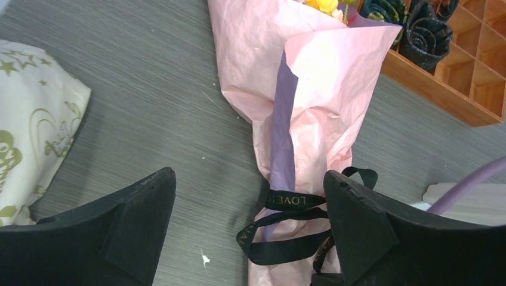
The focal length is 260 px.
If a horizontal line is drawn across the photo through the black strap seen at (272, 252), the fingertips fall above it.
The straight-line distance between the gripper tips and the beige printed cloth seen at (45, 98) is 21.2 cm.
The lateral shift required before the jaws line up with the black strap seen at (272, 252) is 2.5 cm to the right.
